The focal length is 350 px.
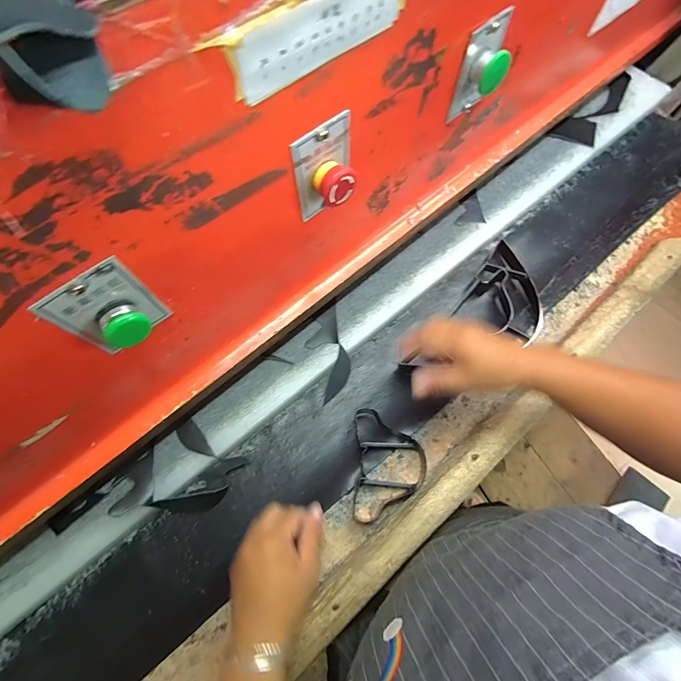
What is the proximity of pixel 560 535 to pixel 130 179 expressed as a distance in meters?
0.357

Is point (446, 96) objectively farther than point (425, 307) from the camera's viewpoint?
No

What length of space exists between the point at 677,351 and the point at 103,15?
221.3 cm

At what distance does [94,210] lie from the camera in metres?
0.209

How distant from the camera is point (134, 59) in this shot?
0.561 ft

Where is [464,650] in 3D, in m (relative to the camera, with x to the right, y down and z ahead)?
(0.069, 0.174, 0.198)

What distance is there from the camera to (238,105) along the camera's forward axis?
22.4 centimetres

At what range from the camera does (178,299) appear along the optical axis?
319 mm

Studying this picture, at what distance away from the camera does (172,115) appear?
0.660ft

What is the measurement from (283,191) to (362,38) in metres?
0.121

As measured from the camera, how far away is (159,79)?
0.605 feet

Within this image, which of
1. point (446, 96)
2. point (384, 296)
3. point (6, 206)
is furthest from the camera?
point (384, 296)

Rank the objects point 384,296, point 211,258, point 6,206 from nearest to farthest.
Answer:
point 6,206 → point 211,258 → point 384,296

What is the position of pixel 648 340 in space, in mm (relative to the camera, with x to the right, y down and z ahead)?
(1445, 1, 1655)

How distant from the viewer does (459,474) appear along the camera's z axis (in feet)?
1.391

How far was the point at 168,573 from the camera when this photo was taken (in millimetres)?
426

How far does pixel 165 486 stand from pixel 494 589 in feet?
1.228

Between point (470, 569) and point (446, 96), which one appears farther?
point (446, 96)

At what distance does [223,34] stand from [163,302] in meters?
0.200

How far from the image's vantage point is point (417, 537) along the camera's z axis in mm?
396

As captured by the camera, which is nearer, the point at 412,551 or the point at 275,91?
the point at 275,91

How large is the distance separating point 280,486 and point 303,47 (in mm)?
450

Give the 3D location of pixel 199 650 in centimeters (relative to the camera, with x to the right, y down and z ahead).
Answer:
(-15.5, 34.1, 38.8)
